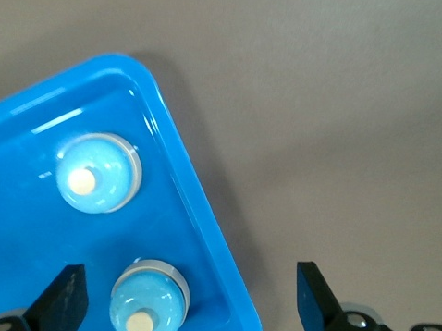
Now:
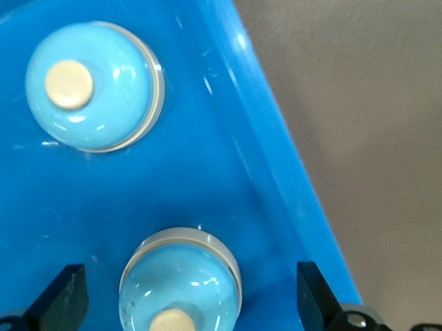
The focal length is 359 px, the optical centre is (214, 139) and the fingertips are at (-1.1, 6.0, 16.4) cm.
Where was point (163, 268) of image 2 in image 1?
[137, 286]
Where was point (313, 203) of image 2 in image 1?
[226, 253]
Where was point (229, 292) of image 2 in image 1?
[177, 303]
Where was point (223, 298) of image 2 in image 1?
[173, 306]
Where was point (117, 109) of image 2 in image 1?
[110, 191]
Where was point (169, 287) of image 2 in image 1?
[140, 298]
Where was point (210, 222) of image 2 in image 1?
[169, 256]
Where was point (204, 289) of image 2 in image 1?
[161, 301]
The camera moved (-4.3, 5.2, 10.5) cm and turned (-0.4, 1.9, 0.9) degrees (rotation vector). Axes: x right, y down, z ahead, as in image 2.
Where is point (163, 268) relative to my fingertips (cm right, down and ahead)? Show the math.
Same point in image 1: (137, 286)
Lens distortion: small
Without the rotation = (137, 286) rotated by (0.4, -1.9, -0.9) degrees = (127, 285)
Parallax in x = 127 − 163 = -36 px
Pixels from centre = 127 − 214 = -87 px
Depth = (focal length × move right − pixels from centre × move ahead) / parallax = (359 × (-4.3) − (-87) × 10.5) / (-36) = (-1543.7 − (-913.5)) / (-36) = -630.2 / (-36) = 17.5 cm
Right of the camera = (x − centre x) × depth / focal length = (163 − 214) × 17.5 / 359 = -2.5 cm
Down from the camera = (y − centre y) × depth / focal length = (268 − 139) × 17.5 / 359 = 6.3 cm
From the fingertips = (right, down, depth) − fingertips = (-2.5, 6.3, 17.5) − (-1.1, 6.0, 16.4) = (-1.4, 0.3, 1.1) cm
If I closed now, would that point be between the fingertips? maybe
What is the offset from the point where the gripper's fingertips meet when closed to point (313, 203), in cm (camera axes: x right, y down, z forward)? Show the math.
Same point in image 1: (226, 253)
Lens distortion: small
Without the rotation = (226, 253) rotated by (0.4, -1.9, -0.9) degrees = (216, 250)
Parallax in x = 216 − 313 = -97 px
Pixels from centre = 216 − 214 = 2 px
Depth = (focal length × move right − pixels from centre × move ahead) / parallax = (359 × (-4.3) − 2 × 10.5) / (-97) = (-1543.7 − 21) / (-97) = -1564.7 / (-97) = 16.1 cm
Right of the camera = (x − centre x) × depth / focal length = (313 − 214) × 16.1 / 359 = 4.4 cm
Down from the camera = (y − centre y) × depth / focal length = (203 − 139) × 16.1 / 359 = 2.9 cm
From the fingertips = (right, down, depth) − fingertips = (4.4, 2.9, 16.1) − (-1.1, 6.0, 16.4) = (5.5, -3.1, -0.3) cm
If I closed now, would that point be between the fingertips? no
